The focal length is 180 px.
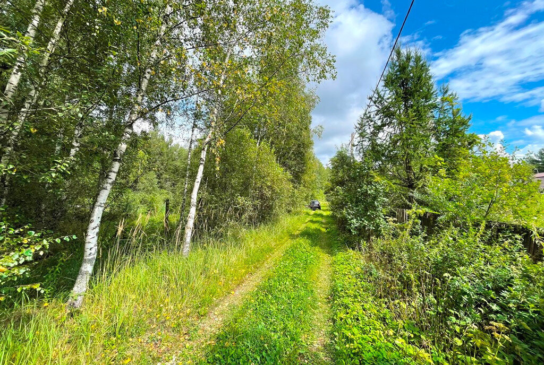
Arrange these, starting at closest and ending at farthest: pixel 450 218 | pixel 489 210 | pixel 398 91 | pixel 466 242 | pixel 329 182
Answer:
pixel 466 242, pixel 489 210, pixel 450 218, pixel 398 91, pixel 329 182

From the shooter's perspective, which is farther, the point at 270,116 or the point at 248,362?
the point at 270,116

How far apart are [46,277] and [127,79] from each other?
451 centimetres

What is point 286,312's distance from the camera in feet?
11.6

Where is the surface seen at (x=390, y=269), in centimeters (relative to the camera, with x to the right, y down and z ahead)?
(296, 218, 447)

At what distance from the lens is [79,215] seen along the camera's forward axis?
587 cm

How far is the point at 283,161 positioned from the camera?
19156 millimetres

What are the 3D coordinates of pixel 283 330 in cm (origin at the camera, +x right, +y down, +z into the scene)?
(20, 260, 313)

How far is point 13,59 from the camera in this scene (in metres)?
2.39

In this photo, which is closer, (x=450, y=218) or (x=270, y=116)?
(x=450, y=218)

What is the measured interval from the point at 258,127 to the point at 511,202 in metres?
10.8

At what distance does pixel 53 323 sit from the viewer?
2.41 m

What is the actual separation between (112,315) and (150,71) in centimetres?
450

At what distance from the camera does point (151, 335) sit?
289 cm

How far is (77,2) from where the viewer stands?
3223 mm

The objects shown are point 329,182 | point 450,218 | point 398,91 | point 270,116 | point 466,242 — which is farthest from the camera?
point 329,182

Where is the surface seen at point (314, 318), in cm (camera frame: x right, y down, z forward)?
(84, 270, 355)

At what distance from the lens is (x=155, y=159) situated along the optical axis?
987 cm

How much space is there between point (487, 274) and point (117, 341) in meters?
5.82

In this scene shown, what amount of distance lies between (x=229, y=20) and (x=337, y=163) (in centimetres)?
1070

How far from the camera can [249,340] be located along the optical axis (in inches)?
110

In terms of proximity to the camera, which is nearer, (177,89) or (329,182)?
(177,89)

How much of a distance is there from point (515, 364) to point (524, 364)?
0.56 meters
